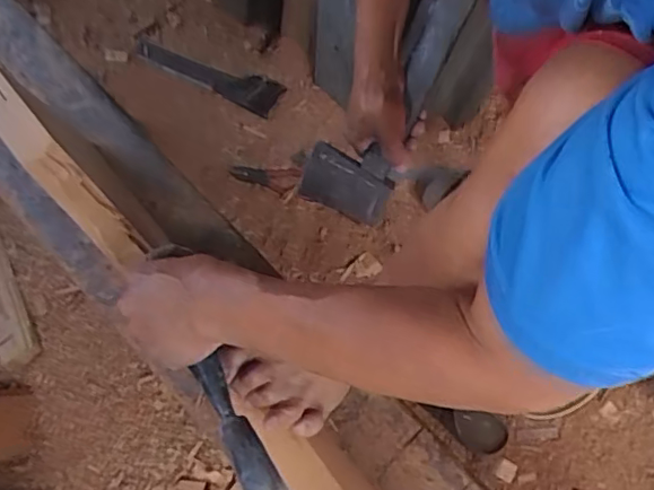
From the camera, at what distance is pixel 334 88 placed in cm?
143.9

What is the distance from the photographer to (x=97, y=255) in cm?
81.9

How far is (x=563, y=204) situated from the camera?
10.63 inches

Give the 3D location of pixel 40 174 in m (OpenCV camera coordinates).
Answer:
(-0.267, -0.066, 0.616)

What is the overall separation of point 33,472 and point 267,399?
646 millimetres

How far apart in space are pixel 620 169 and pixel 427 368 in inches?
6.32

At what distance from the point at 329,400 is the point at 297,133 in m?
0.987

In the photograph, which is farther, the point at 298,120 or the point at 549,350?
the point at 298,120

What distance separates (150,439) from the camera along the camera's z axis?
3.215ft

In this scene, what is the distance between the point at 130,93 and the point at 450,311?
134.1 centimetres

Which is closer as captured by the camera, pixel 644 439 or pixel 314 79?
pixel 644 439

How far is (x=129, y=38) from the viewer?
162.8 cm

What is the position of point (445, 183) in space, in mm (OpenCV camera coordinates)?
(261, -135, 1416)

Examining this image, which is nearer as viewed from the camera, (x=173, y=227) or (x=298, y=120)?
(x=173, y=227)

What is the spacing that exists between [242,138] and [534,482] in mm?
986

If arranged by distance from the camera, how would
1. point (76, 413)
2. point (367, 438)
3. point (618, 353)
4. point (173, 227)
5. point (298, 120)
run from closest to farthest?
point (618, 353) < point (367, 438) < point (173, 227) < point (76, 413) < point (298, 120)

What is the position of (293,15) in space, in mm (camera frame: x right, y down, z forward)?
(-75, -508, 1438)

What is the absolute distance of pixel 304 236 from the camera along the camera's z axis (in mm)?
1444

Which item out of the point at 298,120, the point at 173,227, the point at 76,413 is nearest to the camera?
the point at 173,227

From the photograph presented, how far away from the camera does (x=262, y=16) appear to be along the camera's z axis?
5.007ft

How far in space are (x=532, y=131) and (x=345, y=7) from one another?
1.016 metres

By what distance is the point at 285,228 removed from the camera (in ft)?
4.767

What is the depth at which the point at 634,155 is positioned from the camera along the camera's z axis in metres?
0.245
